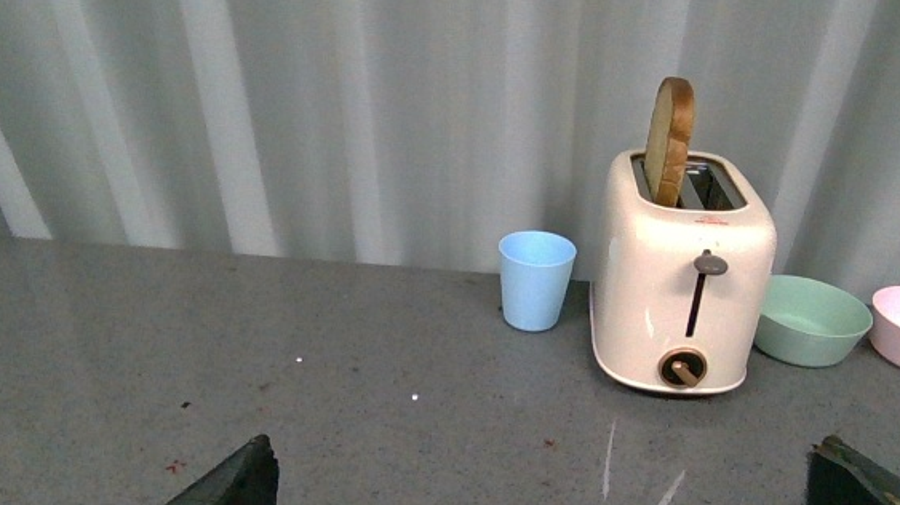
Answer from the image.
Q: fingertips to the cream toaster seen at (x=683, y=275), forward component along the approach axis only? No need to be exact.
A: 37 cm.
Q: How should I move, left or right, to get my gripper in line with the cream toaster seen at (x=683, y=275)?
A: Right.
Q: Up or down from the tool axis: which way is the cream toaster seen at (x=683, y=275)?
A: Down.
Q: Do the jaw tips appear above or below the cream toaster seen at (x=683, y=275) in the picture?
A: Below.
